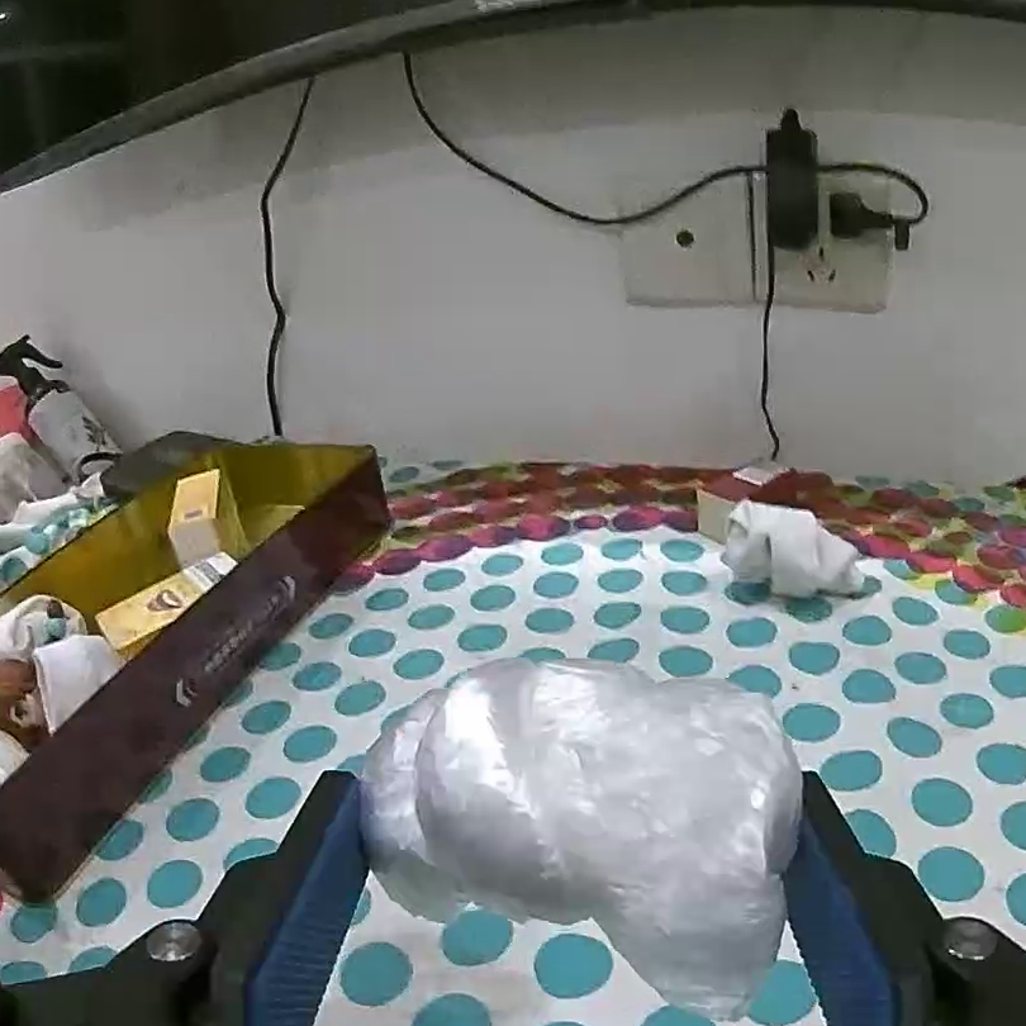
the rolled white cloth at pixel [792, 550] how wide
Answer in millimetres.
~45 millimetres.
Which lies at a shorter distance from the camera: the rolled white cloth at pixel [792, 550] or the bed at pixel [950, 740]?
The bed.
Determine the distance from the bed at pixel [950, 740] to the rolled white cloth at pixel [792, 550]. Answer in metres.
~0.119 metres.
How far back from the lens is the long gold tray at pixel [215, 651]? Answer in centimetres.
~34.4 centimetres.
